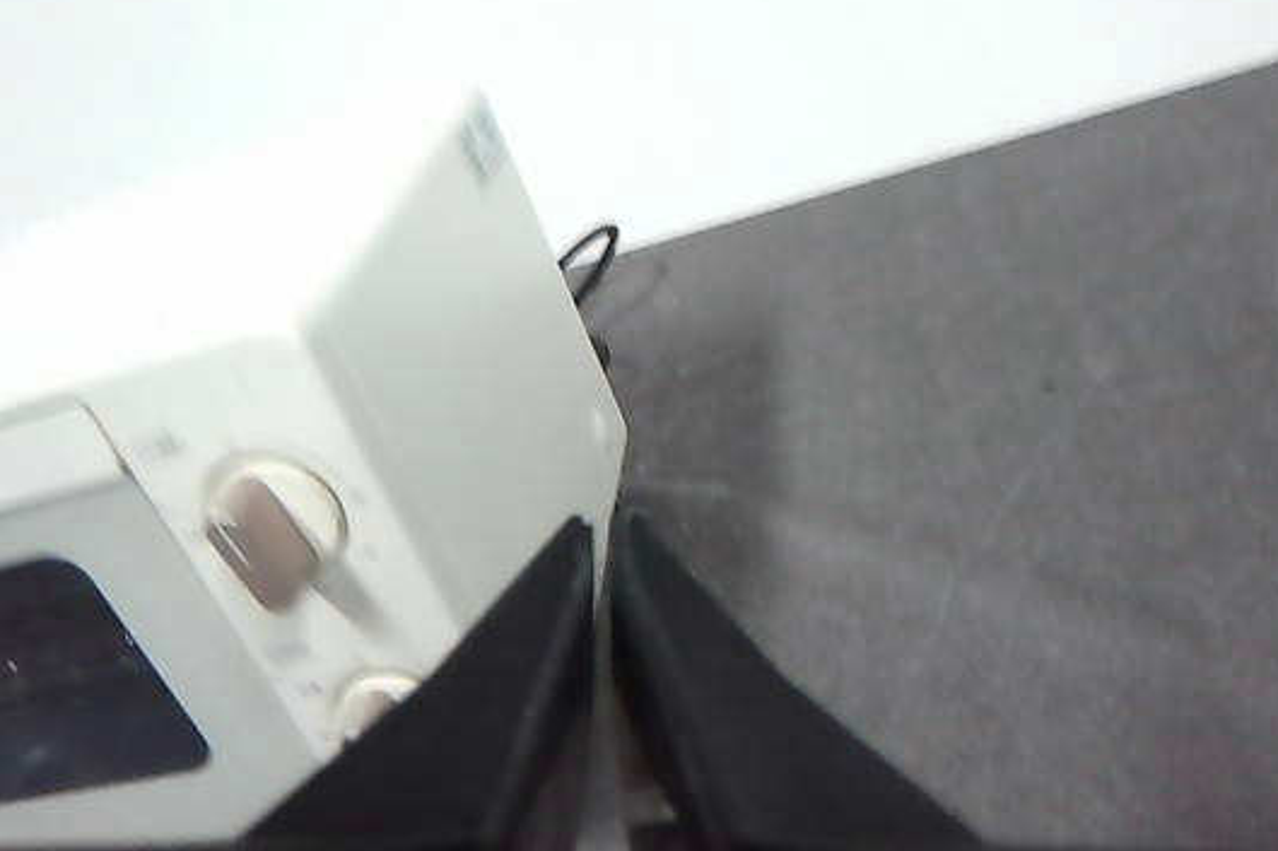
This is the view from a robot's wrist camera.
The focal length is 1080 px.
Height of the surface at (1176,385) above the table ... 0.000 m
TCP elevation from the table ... 0.211 m
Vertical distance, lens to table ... 0.283 m
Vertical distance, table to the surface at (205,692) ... 0.101 m
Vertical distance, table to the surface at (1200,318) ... 0.000 m
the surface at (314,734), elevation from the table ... 0.080 m
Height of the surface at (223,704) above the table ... 0.095 m
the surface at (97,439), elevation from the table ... 0.190 m
